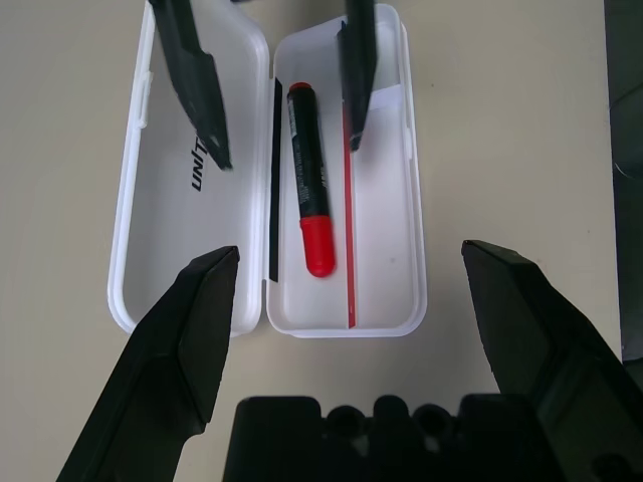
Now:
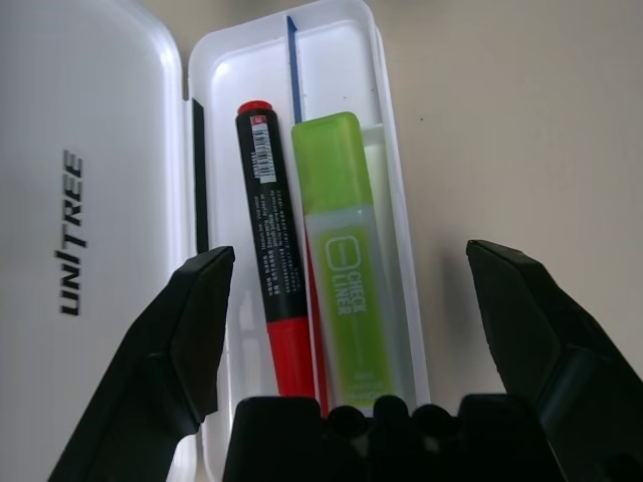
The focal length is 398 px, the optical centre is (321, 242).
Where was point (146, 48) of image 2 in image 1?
[247, 44]
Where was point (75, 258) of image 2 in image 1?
[201, 158]
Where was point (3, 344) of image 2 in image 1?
[166, 189]
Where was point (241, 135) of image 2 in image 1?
[305, 97]
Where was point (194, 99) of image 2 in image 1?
[276, 78]
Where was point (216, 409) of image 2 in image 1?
[277, 281]
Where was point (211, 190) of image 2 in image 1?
[283, 137]
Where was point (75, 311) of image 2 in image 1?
[199, 188]
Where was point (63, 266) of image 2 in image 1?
[194, 160]
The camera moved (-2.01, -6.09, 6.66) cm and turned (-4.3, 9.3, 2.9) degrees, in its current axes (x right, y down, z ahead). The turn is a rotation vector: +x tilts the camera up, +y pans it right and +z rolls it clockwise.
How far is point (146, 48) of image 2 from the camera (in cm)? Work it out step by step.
Match in image 1: (247, 44)
Lens distortion: small
Corrected for the turn = (247, 44) rotated by (4.3, -9.3, -2.9) degrees = (161, 0)
Shift in y = 0 - 48 = -48 px
Pixels from centre = 0 - 242 = -242 px
Depth = (focal length * move down - pixels from centre * move ahead) / shift = (398 * (-6.09) - (-242) * 6.66) / (-48) = (-2423.82 - (-1611.72)) / (-48) = -812.1 / (-48) = 16.9 cm
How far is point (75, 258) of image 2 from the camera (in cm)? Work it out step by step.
Match in image 1: (201, 158)
Lens distortion: small
Corrected for the turn = (201, 158) rotated by (4.3, -9.3, -2.9) degrees = (118, 128)
Shift in y = 128 - 258 = -130 px
Pixels from centre = 128 - 242 = -114 px
Depth = (focal length * move down - pixels from centre * move ahead) / shift = (398 * (-6.09) - (-114) * 6.66) / (-130) = (-2423.82 - (-759.24)) / (-130) = -1664.58 / (-130) = 12.8 cm
